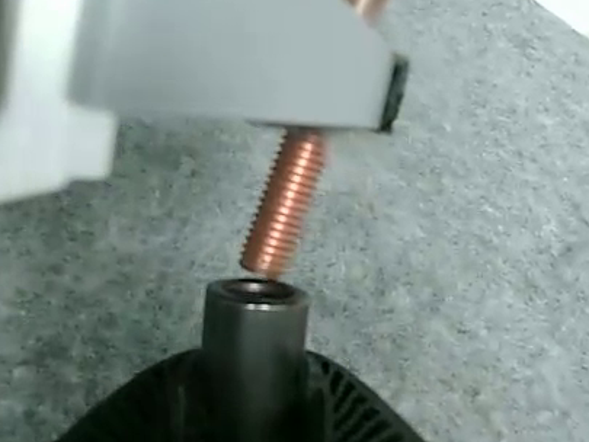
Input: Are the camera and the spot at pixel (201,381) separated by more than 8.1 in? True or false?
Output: False
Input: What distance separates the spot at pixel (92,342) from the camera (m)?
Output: 0.197 m
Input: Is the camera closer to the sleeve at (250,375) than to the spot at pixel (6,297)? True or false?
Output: True
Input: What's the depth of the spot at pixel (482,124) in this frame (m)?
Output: 0.337 m
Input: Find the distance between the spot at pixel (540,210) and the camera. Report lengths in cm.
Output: 30.5 cm
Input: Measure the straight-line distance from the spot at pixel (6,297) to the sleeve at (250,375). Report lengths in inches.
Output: 4.7 in
